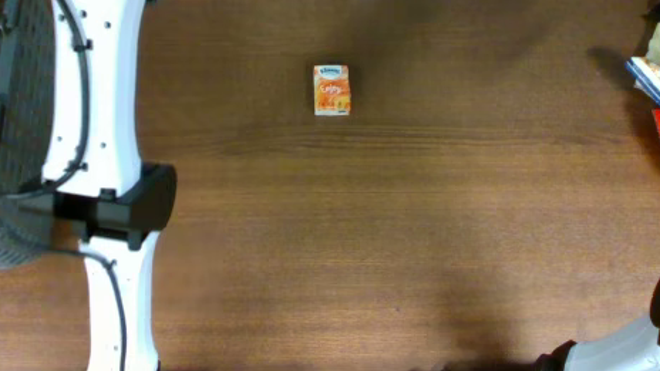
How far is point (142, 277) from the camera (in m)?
0.633
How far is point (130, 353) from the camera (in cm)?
64.4
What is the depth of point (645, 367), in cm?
55.3
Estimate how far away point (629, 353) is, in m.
0.570
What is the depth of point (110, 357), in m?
0.647
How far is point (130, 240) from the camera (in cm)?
58.5
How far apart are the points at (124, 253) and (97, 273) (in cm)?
4.0
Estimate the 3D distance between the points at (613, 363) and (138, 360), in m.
0.456
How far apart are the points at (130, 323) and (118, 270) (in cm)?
6.3
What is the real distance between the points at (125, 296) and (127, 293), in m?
0.004
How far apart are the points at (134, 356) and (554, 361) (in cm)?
44.4
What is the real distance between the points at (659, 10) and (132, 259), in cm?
58.6
